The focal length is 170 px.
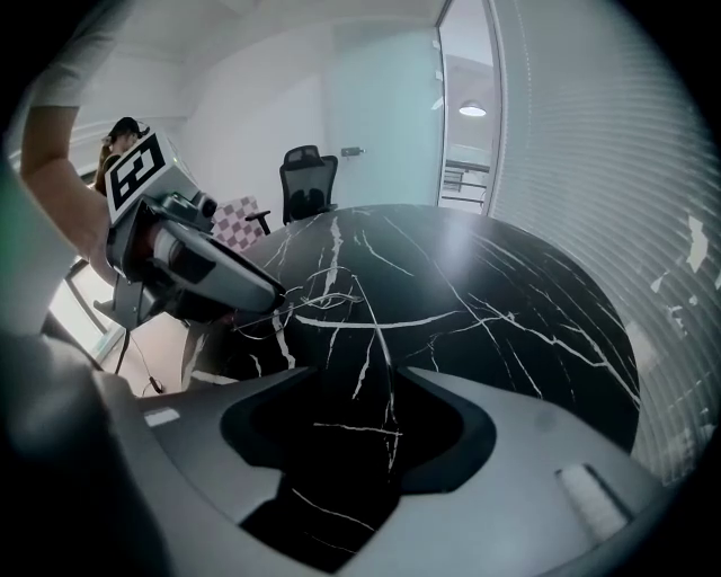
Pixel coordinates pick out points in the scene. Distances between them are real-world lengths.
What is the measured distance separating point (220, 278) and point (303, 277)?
0.14m

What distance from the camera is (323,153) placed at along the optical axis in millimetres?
1339

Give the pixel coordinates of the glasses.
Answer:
[311,296]

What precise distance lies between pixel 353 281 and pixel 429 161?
5.613 feet

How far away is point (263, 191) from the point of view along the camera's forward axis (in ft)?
5.16

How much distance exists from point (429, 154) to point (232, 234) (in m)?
1.79

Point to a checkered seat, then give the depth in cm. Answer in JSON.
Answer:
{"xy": [237, 214], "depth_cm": 104.0}

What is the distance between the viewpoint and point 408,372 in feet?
0.28

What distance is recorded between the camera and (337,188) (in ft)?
5.01

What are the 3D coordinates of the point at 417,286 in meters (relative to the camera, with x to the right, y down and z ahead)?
(0.072, 0.002, 0.210)

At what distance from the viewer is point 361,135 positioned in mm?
1229

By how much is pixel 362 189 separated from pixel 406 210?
1209mm

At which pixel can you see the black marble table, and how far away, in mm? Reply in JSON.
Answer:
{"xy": [508, 303], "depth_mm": 172}

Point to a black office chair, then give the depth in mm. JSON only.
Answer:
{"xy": [306, 182], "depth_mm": 1268}

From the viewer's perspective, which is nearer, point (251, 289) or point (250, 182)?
point (251, 289)

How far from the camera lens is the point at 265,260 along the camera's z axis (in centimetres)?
29.5

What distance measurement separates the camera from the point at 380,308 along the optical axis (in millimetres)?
184

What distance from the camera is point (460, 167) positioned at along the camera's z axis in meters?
1.52

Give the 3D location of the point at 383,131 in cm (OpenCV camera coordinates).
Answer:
(20.4, -136.0, 119.1)

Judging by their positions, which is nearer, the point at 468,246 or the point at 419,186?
the point at 468,246

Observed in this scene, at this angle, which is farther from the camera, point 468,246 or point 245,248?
point 245,248
